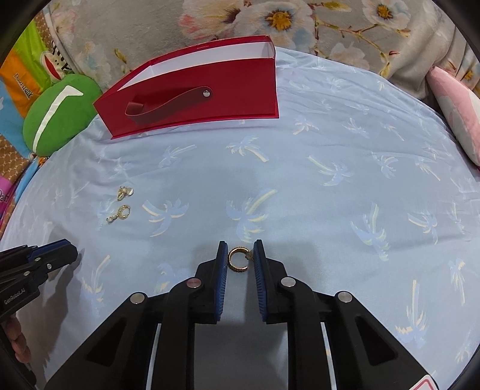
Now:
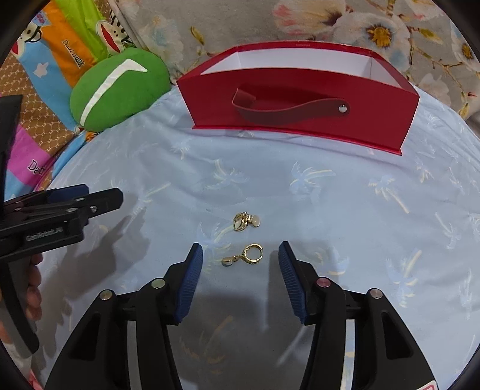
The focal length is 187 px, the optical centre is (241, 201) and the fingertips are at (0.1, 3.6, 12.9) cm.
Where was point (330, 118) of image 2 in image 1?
[200, 104]
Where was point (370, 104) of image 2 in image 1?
[230, 82]
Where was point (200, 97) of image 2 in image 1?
[110, 114]
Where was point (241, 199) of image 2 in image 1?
[125, 180]
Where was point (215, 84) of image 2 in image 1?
[116, 102]
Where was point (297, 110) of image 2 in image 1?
[168, 105]
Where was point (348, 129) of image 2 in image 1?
[219, 109]
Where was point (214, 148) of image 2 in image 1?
[119, 150]
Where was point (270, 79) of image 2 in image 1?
[149, 88]
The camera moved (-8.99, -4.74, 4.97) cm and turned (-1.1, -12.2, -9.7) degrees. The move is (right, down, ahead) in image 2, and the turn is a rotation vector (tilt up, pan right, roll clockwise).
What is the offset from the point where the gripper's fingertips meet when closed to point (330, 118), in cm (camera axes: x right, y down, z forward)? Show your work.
Match in image 1: (200, 104)
Lens distortion: too large to triangulate
Depth by eye ≈ 19.1 cm
Right of the camera ≈ 10.9 cm
Down from the camera ≈ -10.1 cm
From the fingertips = (right, down, depth) − fingertips = (10.9, -10.1, 19.1) − (0.1, 3.6, 12.9) = (10.8, -13.7, 6.2) cm
Between the fingers? no
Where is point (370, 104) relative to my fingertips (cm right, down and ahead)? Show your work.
Match in image 1: (230, 82)
Lens distortion: too large to triangulate
Depth by eye ≈ 15.0 cm
Right of the camera ≈ 14.5 cm
Down from the camera ≈ -10.9 cm
From the fingertips = (right, down, depth) − fingertips = (14.5, -10.9, 15.0) − (0.1, 3.6, 12.9) = (14.4, -14.5, 2.1) cm
Between the fingers? no
